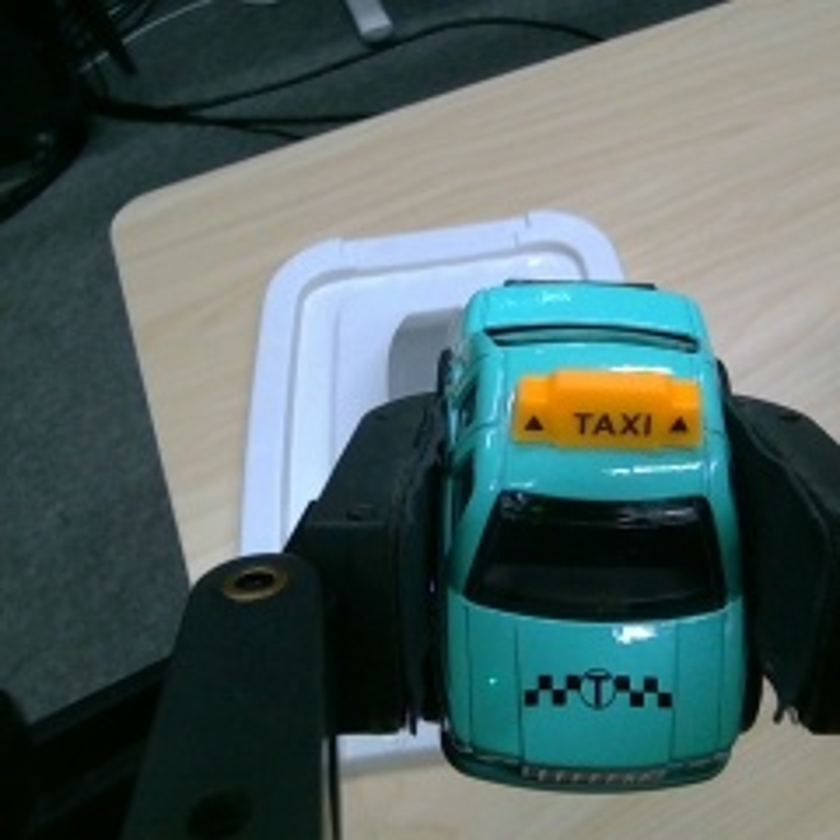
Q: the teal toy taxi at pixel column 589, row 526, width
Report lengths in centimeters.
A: Around 3.4 cm.
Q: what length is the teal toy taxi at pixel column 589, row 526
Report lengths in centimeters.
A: Around 6.9 cm.
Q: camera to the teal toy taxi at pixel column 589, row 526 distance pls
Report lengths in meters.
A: Around 0.087 m.
